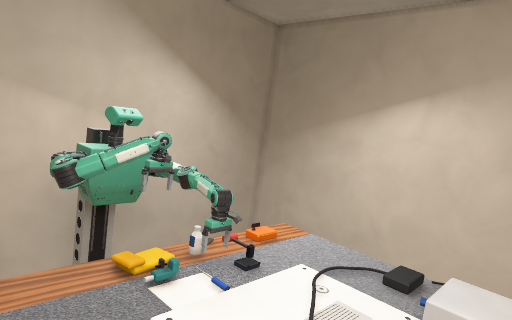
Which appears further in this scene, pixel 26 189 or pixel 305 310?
pixel 26 189

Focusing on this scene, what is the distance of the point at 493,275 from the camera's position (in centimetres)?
244.3

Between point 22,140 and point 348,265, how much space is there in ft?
7.314

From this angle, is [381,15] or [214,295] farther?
[381,15]

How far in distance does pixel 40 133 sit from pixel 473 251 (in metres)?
3.227

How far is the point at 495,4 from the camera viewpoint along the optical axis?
245.1 cm

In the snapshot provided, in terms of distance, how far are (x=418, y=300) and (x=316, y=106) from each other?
89.72 inches

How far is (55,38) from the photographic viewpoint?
7.614 feet

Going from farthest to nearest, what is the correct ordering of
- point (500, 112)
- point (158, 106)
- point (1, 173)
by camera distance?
point (158, 106) > point (500, 112) > point (1, 173)

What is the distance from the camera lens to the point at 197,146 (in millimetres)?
3332

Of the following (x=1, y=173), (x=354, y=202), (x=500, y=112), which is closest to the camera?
(x=1, y=173)

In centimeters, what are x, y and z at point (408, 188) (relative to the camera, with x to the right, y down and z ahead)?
(127.8, 23.9, 285.5)

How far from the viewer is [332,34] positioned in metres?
3.370

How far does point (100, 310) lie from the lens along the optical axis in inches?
45.62

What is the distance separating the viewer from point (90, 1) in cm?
243.5

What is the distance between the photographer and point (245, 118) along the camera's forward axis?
12.239 ft

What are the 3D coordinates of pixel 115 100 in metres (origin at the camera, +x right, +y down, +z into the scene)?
(-1.107, -0.469, 2.684)

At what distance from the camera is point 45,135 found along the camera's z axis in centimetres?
237.9

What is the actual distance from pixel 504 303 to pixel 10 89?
287.9 cm

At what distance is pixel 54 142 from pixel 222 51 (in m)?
1.721

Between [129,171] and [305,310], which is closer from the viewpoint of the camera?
[305,310]

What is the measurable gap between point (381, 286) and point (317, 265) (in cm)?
32.3

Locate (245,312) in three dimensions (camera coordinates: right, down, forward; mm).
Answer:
(-38, 548, 1225)
